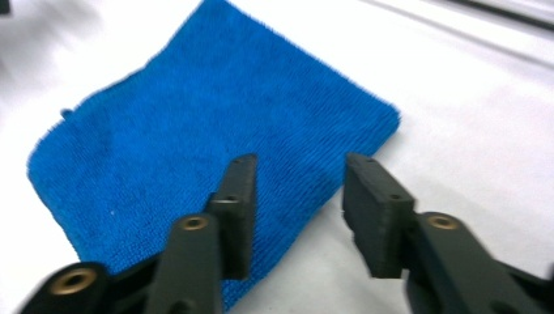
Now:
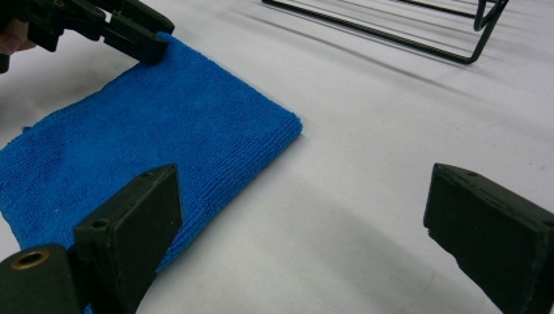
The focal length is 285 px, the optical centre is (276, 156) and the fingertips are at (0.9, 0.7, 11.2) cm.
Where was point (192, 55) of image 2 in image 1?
[253, 26]
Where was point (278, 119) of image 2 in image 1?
[375, 112]
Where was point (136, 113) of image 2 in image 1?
[191, 96]
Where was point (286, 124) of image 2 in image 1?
[386, 120]
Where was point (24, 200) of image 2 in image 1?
[75, 200]
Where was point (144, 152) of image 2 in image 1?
[208, 145]
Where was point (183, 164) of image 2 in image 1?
[262, 163]
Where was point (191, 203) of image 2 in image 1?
[282, 215]
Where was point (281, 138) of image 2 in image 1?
[381, 136]
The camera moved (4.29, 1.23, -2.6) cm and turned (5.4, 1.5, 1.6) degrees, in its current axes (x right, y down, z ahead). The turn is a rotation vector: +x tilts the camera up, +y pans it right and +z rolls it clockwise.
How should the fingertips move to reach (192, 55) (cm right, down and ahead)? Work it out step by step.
Same point in image 1: (253, 26)
Lens distortion: small
With the camera's turn undone = (253, 26) rotated by (-5.4, -1.5, -1.6) degrees = (243, 58)
Disparity in x = 243 - 192 = 51 px
Pixels from centre = 243 - 276 = -33 px
Depth = (focal length · move right - pixels from centre · move ahead) / disparity = (285 · 4.29 - (-33) · (-2.6)) / 51 = (1222.65 - 85.8) / 51 = 1136.85 / 51 = 22.3 cm
Right of the camera = (x - centre x) · depth / focal length = (192 - 276) · 22.3 / 285 = -6.6 cm
Down from the camera = (y - centre y) · depth / focal length = (55 - 156) · 22.3 / 285 = -7.9 cm
From the fingertips = (right, down, depth) - fingertips = (-6.6, -7.9, 22.3) - (0.9, 0.7, 11.2) = (-7.5, -8.6, 11.1) cm
Would closing now pinch that exact spot? no
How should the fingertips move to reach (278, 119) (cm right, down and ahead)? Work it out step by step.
Same point in image 1: (375, 112)
Lens distortion: small
With the camera's turn undone = (375, 112) rotated by (-5.4, -1.5, -1.6) degrees = (365, 137)
Disparity in x = 365 - 278 = 87 px
Pixels from centre = 365 - 276 = 89 px
Depth = (focal length · move right - pixels from centre · move ahead) / disparity = (285 · 4.29 - 89 · (-2.6)) / 87 = (1222.65 - (-231.4)) / 87 = 1454.05 / 87 = 16.7 cm
Right of the camera = (x - centre x) · depth / focal length = (278 - 276) · 16.7 / 285 = 0.1 cm
Down from the camera = (y - centre y) · depth / focal length = (119 - 156) · 16.7 / 285 = -2.2 cm
From the fingertips = (right, down, depth) - fingertips = (0.1, -2.2, 16.7) - (0.9, 0.7, 11.2) = (-0.8, -2.9, 5.5) cm
Would closing now pinch that exact spot? no
